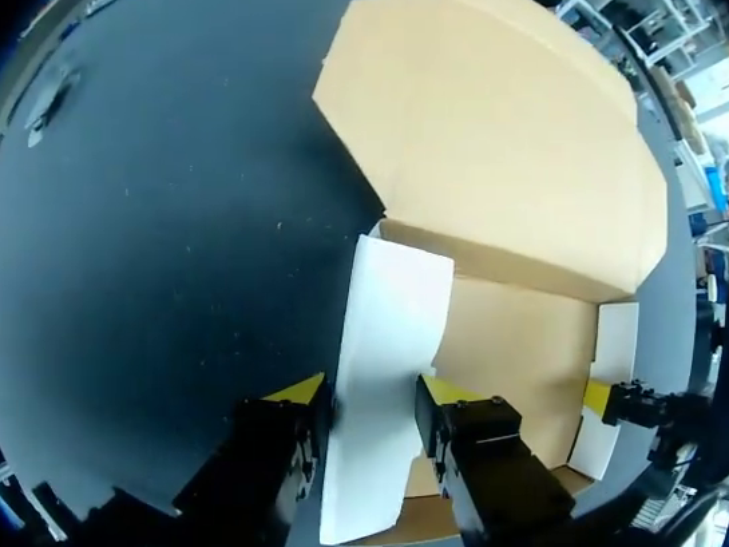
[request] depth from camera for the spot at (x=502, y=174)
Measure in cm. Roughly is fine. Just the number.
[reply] 10
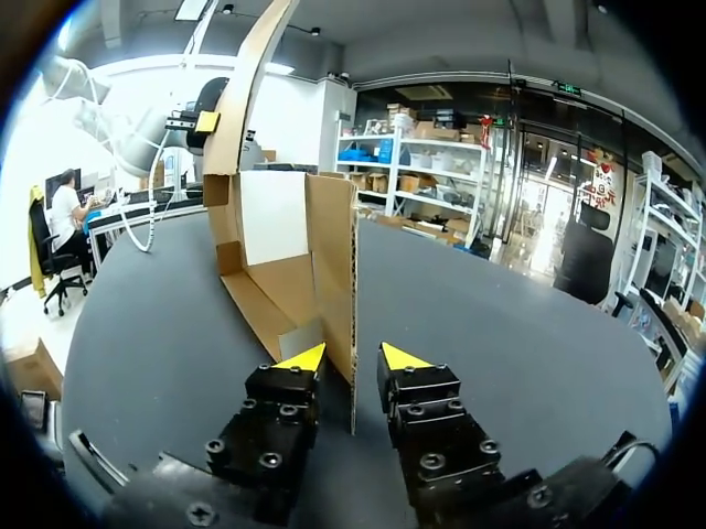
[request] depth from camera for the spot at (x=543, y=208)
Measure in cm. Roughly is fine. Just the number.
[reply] 295
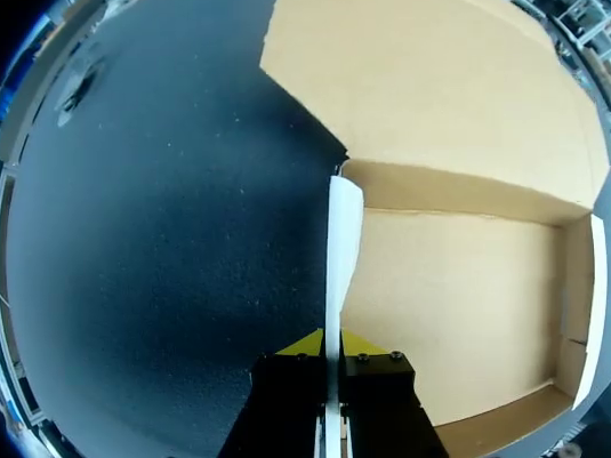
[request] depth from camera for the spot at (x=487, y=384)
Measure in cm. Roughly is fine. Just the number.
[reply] 10
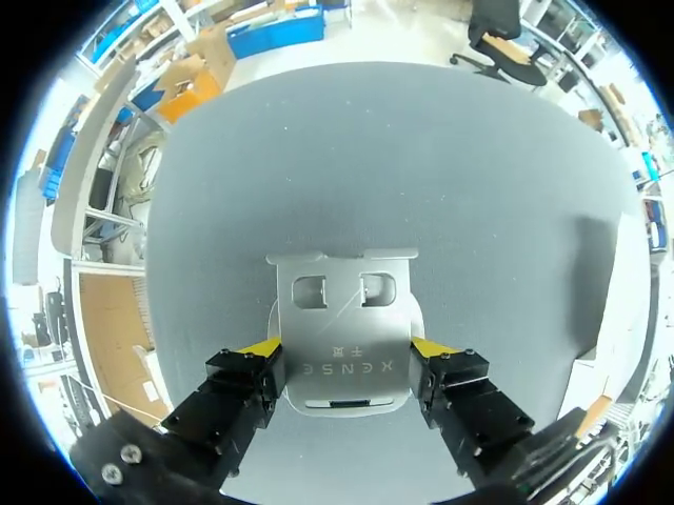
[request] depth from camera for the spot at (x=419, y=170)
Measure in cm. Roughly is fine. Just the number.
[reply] 18
